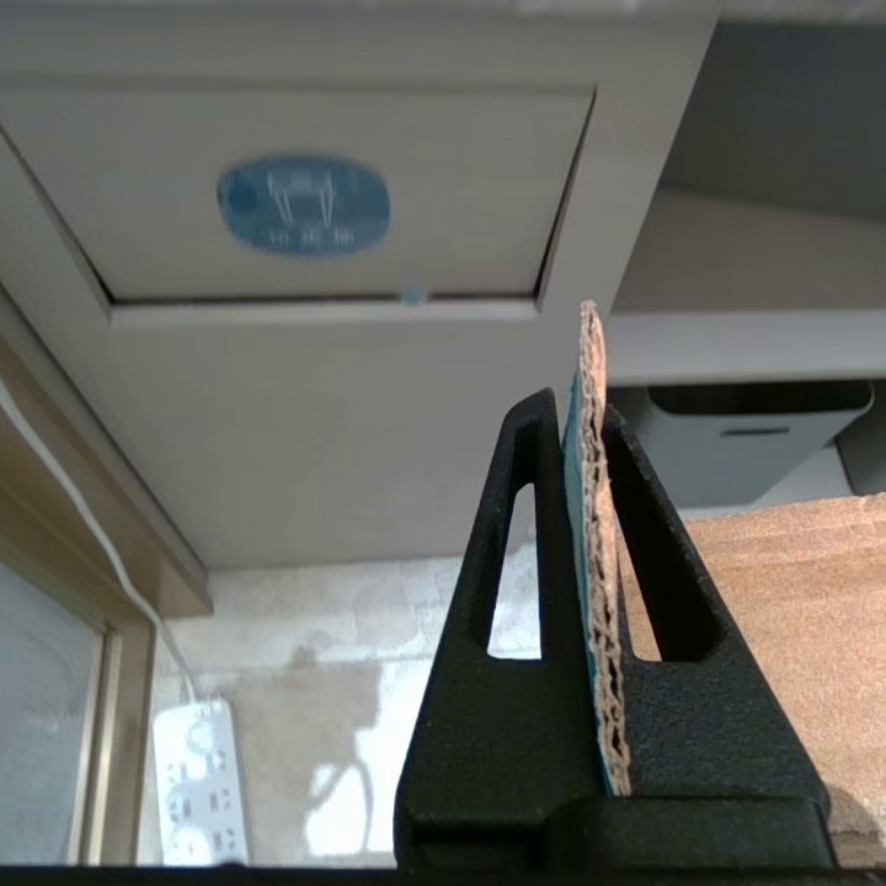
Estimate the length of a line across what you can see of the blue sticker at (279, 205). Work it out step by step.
Physical size ~ 9.9 cm
Endpoints: (219, 205), (389, 205)
Size in pixels = 389 - 219 = 170 px
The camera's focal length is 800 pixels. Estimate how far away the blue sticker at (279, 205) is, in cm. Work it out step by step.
Depth = focal length * physical size / size in pixels = 800 * 9.9 / 170 = 46.6 cm
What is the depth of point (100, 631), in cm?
87.3
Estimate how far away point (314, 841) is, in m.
0.933
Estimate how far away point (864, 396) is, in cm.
86.7
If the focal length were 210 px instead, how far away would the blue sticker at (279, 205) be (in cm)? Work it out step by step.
Depth = focal length * physical size / size in pixels = 210 * 9.9 / 170 = 12.2 cm
